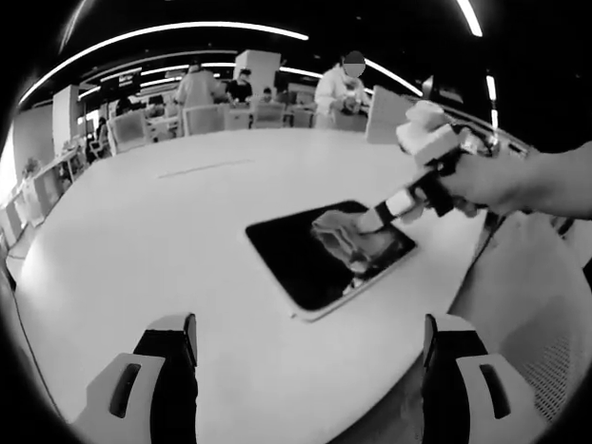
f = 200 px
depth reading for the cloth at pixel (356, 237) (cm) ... 26
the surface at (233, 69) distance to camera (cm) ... 484
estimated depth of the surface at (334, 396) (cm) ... 11
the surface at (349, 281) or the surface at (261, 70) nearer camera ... surface at (349, 281)
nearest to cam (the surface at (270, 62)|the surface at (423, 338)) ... surface at (423, 338)
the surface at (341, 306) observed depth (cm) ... 19
